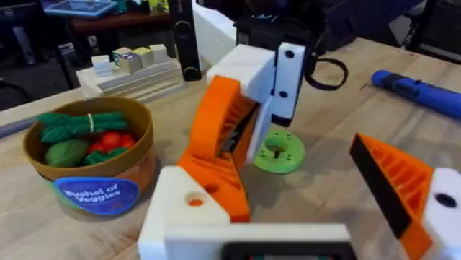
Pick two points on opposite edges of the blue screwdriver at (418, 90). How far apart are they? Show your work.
Actual size ≈ 4.2 cm
Opposite edges: (414, 101), (422, 82)
Size in the image = √((422 − 414)² + (101 − 82)²) = 21 px
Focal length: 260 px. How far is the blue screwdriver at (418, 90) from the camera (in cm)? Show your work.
Depth = focal length × actual size / size in the image = 260 × 4.2 / 21 = 52.0 cm
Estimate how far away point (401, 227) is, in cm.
11.7
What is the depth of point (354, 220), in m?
0.33
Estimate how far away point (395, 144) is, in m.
0.45
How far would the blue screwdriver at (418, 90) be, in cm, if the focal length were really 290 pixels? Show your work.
Depth = focal length × actual size / size in the image = 290 × 4.2 / 21 = 58.0 cm
